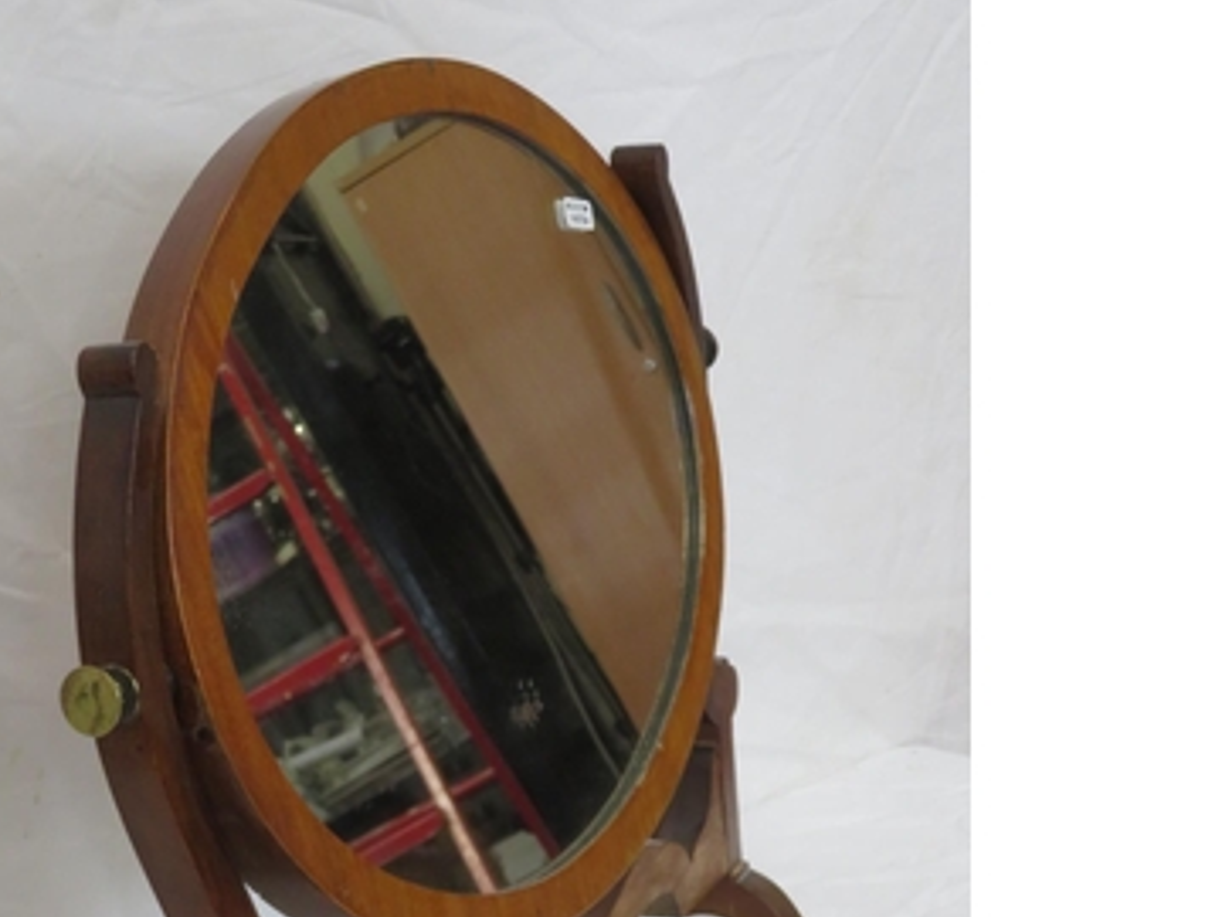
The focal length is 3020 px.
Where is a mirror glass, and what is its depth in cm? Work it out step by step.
Location: (453, 504)
Opposite edges: (432, 117), (473, 891)
Apparent span = sqrt((473 - 432)^2 + (891 - 117)^2) = 775 px
True span: about 33.8 cm
Depth = focal length * true span / apparent span = 3020 * 33.8 / 775 = 131.7 cm
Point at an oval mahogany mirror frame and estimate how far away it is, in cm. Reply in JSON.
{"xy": [188, 565], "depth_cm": 116.7}
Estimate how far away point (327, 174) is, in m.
1.239
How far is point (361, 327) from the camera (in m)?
1.273
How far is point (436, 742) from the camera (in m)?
1.295
